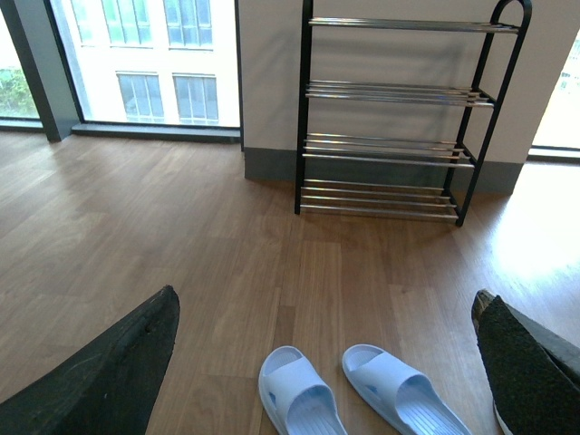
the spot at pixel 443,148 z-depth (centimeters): 118
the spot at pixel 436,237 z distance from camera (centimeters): 99
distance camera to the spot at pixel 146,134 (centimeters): 166
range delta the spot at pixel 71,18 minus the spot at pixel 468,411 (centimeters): 100
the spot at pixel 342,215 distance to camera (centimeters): 109
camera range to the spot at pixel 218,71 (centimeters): 169
